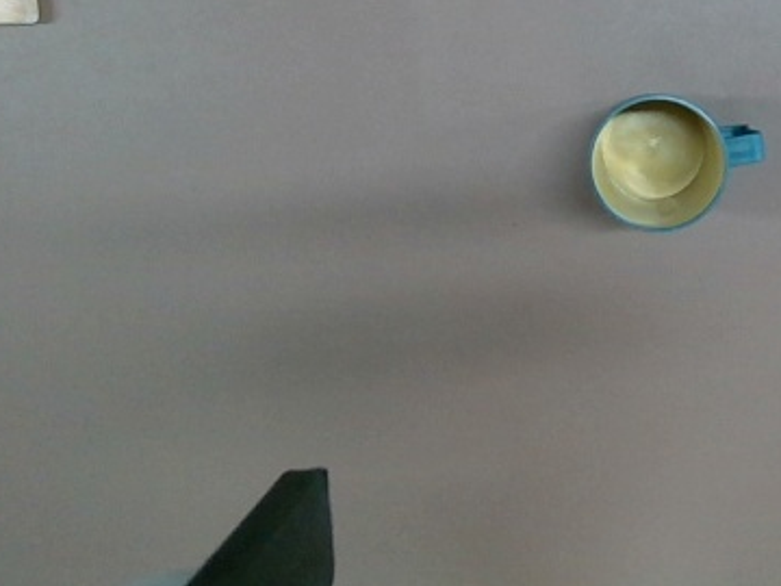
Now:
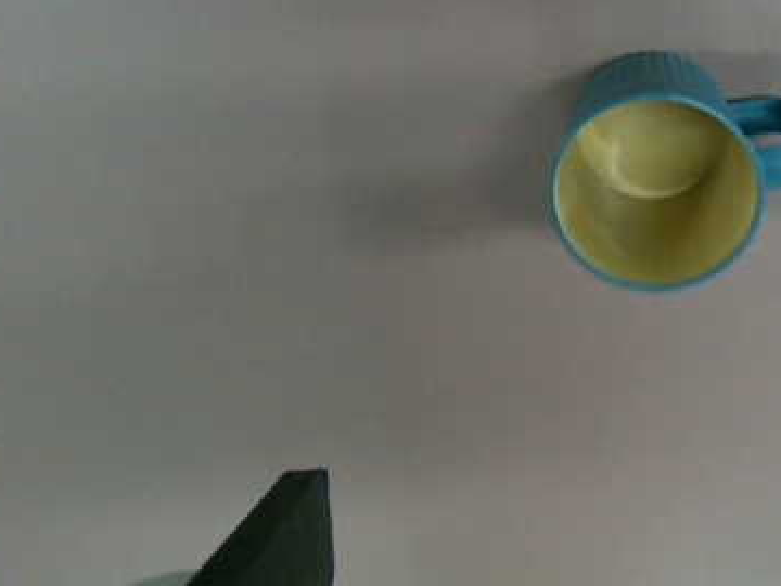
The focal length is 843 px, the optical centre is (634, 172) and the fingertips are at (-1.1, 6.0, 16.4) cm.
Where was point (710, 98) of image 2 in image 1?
[695, 104]
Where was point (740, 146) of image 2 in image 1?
[713, 134]
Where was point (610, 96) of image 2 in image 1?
[627, 105]
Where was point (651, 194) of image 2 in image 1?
[652, 196]
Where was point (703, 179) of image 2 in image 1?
[689, 183]
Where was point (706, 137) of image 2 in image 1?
[691, 147]
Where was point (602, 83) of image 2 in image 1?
[620, 105]
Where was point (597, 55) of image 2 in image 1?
[615, 96]
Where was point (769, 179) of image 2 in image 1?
[731, 156]
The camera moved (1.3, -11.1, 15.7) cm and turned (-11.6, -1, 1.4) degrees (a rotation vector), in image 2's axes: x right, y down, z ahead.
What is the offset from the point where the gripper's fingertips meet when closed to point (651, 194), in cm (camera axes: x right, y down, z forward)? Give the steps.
In image 1: (652, 196)
Lens distortion: small
Corrected for the turn = (652, 196) rotated by (11.6, 1, -1.4) degrees = (666, 23)
Shift in y = 23 − 194 = -171 px
Pixels from centre = 23 − 172 = -149 px
Depth = (focal length × move down − pixels from centre × move ahead) ÷ shift = (843 × (-11.1) − (-149) × 15.7) ÷ (-171) = (-9357.3 − (-2339.3)) ÷ (-171) = -7018 ÷ (-171) = 41.0 cm
Right of the camera = (x − centre x) × depth ÷ focal length = (651 − 634) × 41.0 ÷ 843 = 0.8 cm
Down from the camera = (y − centre y) × depth ÷ focal length = (194 − 172) × 41.0 ÷ 843 = 1.1 cm
From the fingertips = (right, down, depth) − fingertips = (0.8, 1.1, 41.0) − (-1.1, 6.0, 16.4) = (1.9, -4.9, 24.6) cm
Would closing now pinch that exact spot? no
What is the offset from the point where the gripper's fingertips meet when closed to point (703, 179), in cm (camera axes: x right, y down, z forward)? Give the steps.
In image 1: (689, 183)
Lens distortion: small
Corrected for the turn = (689, 183) rotated by (11.6, 1, -1.4) degrees = (703, 9)
Shift in y = 9 − 179 = -170 px
Pixels from centre = 9 − 172 = -163 px
Depth = (focal length × move down − pixels from centre × move ahead) ÷ shift = (843 × (-11.1) − (-163) × 15.7) ÷ (-170) = (-9357.3 − (-2559.1)) ÷ (-170) = -6798.2 ÷ (-170) = 40.0 cm
Right of the camera = (x − centre x) × depth ÷ focal length = (703 − 634) × 40.0 ÷ 843 = 3.3 cm
Down from the camera = (y − centre y) × depth ÷ focal length = (179 − 172) × 40.0 ÷ 843 = 0.3 cm
From the fingertips = (right, down, depth) − fingertips = (3.3, 0.3, 40.0) − (-1.1, 6.0, 16.4) = (4.4, -5.7, 23.6) cm
Would closing now pinch that exact spot? no
